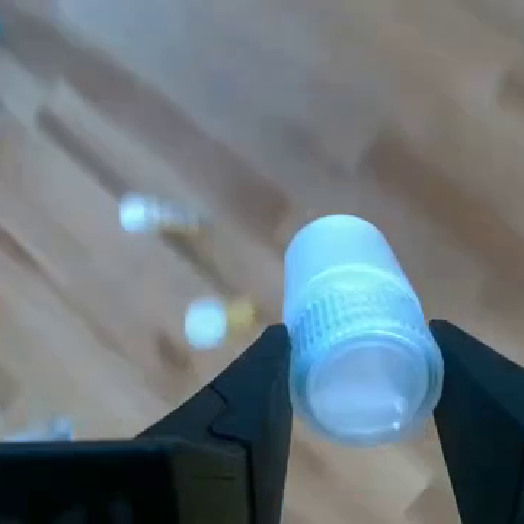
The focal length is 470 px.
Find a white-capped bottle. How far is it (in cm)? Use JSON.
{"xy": [348, 328], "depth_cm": 9.2}
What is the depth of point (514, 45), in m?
0.308
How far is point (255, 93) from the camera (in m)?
0.350
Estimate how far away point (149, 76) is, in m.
0.371
